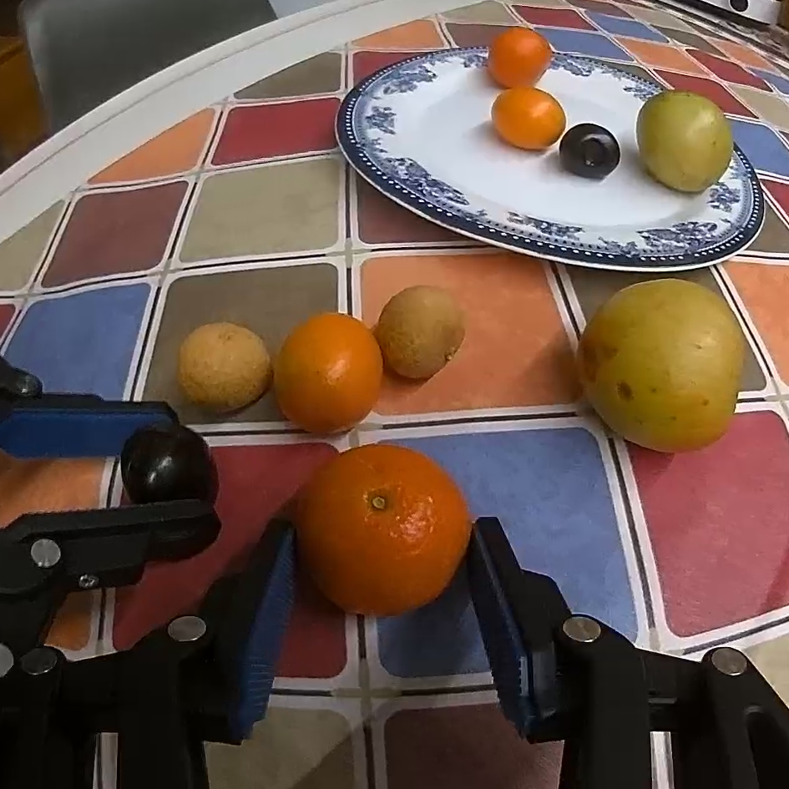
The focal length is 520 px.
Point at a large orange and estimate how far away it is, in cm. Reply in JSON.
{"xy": [381, 518], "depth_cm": 10.3}
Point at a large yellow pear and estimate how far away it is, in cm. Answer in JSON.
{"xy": [665, 348], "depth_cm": 11.3}
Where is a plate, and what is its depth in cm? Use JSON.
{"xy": [414, 129], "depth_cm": 23.2}
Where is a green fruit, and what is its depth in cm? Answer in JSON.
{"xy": [683, 133], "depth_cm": 17.7}
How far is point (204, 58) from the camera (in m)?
0.336
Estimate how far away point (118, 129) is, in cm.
28.3
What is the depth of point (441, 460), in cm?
14.5
